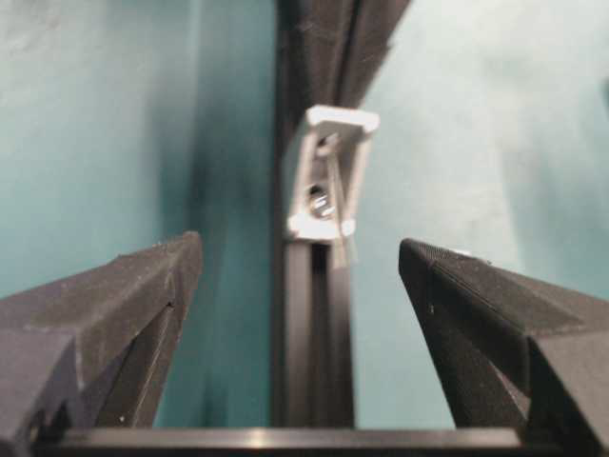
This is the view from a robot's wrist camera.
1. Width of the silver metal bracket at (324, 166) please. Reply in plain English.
My estimate is 25 mm.
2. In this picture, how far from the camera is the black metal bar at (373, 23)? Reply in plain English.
The camera is 171 mm from the black metal bar at (373, 23).
